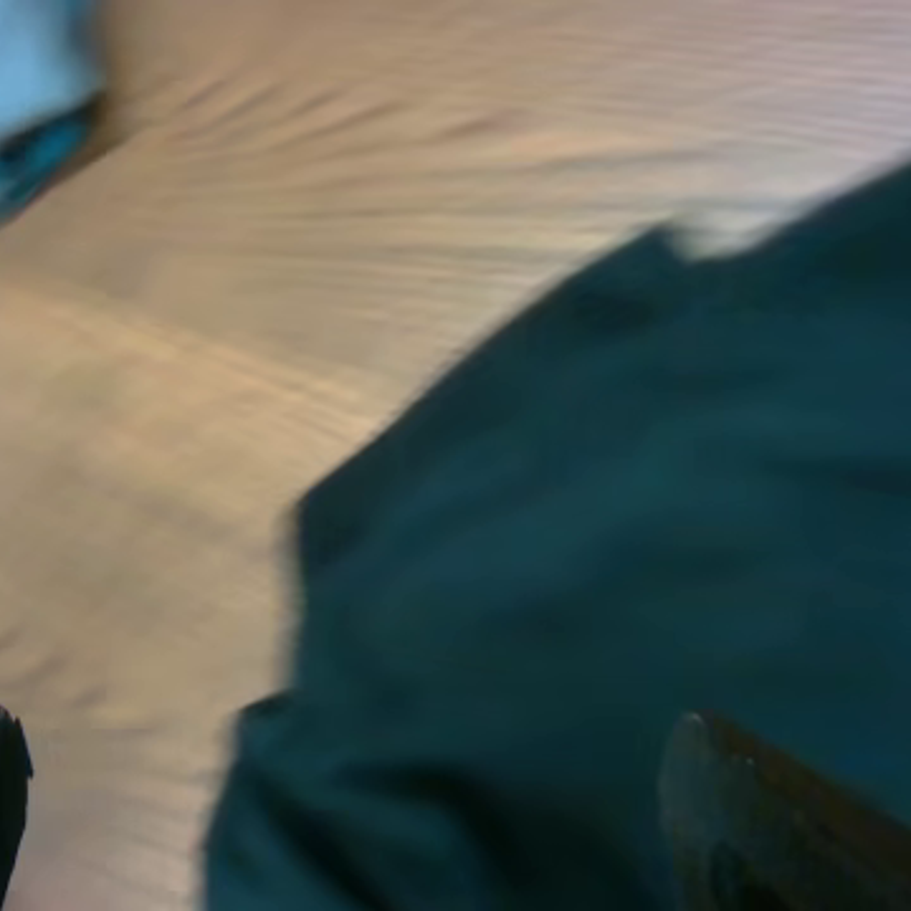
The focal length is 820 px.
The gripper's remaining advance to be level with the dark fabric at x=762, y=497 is seventeen centimetres.
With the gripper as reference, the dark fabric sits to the right.
